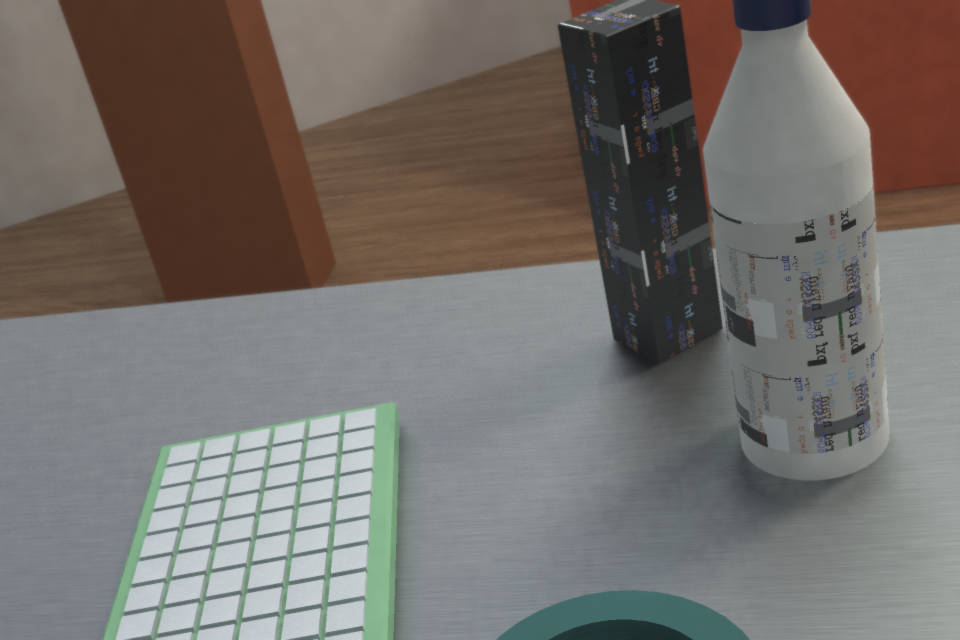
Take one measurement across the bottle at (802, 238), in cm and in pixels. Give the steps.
Physical span ≈ 6.6 cm
Edge pixels: (715, 244), (876, 233)
Span in pixels = √((876 - 715)² + (244 - 233)²) = 161 px
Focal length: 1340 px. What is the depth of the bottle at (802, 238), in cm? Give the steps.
Depth = focal length · physical span / span in pixels = 1340 · 6.6 / 161 = 54.9 cm
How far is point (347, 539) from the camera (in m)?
0.609
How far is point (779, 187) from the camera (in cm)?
53.6
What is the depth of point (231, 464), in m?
0.689
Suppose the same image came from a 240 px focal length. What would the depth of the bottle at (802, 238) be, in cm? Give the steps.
Depth = focal length · physical span / span in pixels = 240 · 6.6 / 161 = 9.8 cm
